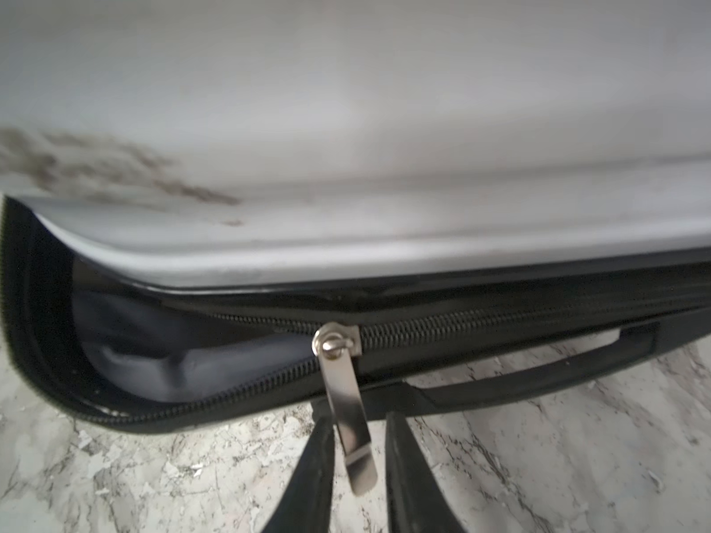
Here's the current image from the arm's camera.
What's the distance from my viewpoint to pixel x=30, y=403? 19.6 centimetres
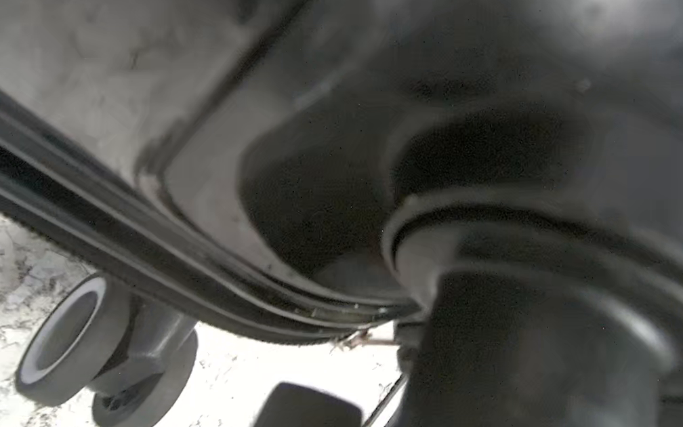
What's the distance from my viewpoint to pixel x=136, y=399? 22.1 centimetres
